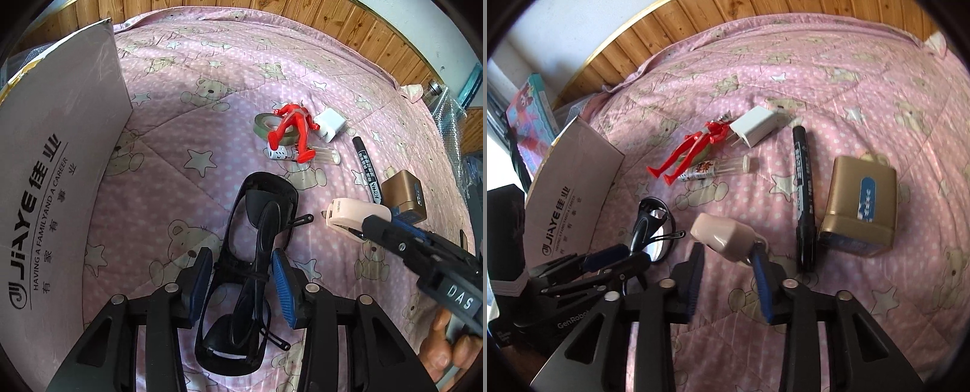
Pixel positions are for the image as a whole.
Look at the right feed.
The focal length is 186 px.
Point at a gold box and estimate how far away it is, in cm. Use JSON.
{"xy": [861, 205], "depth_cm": 8.2}
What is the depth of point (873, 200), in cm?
8.0
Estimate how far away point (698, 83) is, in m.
0.30
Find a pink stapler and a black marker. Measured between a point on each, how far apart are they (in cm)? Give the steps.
Pink stapler: pixel (725, 235), depth ≈ 10.7 cm
Black marker: pixel (802, 193), depth ≈ 13.5 cm
Gap in the image plane ≈ 6.5 cm
Depth gap = 13.5 − 10.7 = 2.8 cm
Straight-line distance = √(gap in the image plane² + depth gap²) = √(6.5² + 2.8²) = 7.1 cm
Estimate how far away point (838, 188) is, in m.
0.09
